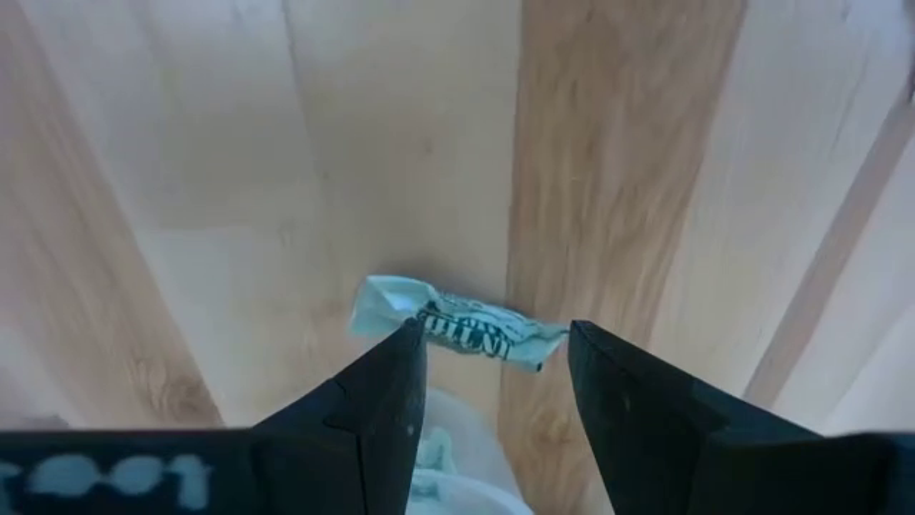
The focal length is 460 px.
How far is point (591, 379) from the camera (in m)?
0.09
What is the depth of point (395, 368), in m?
0.08
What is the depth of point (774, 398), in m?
0.17
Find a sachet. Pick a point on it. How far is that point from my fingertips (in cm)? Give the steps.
Where the fingertips would meet: at (504, 343), depth ≈ 11.0 cm
Sachet: at (456, 328), depth ≈ 12.2 cm
Forward = object depth - fingertip depth = 12.2 - 11.0 = 1.2 cm
Right of the fingertips ≈ -1.1 cm
Down from the fingertips ≈ -0.2 cm
Straight-line distance = √(forward² + right² + down²) = √(1.2² + (-1.1)² + (-0.2)²) = 1.6 cm
